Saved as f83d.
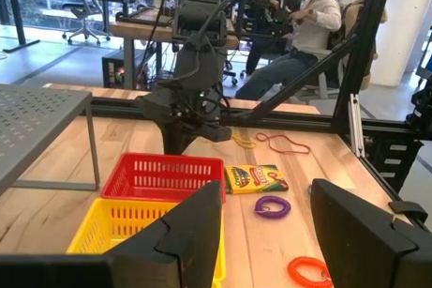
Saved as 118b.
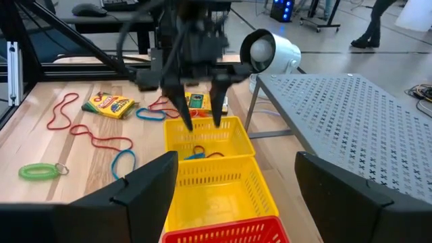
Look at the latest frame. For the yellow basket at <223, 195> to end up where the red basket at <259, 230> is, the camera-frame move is 0.046 metres right, 0.021 metres down and 0.079 metres back.
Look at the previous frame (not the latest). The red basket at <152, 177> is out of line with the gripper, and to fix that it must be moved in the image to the right.
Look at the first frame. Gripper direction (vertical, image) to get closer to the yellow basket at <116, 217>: down.
